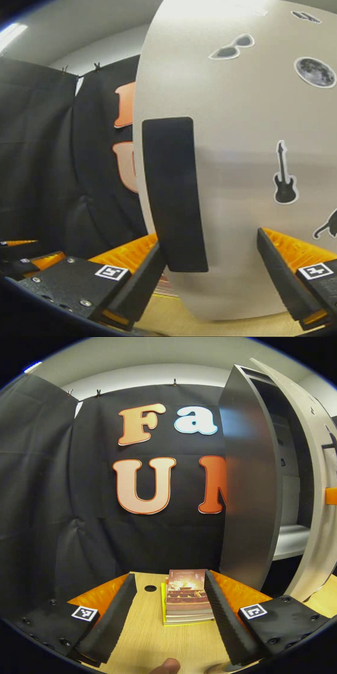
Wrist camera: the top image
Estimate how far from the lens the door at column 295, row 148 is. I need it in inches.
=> 4.8
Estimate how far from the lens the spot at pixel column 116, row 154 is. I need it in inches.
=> 42.9
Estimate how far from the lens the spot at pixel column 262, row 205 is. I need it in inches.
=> 5.2
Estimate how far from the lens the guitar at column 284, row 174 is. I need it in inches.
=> 4.9
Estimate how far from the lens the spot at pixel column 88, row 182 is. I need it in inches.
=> 38.8
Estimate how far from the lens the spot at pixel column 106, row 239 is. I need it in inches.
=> 40.7
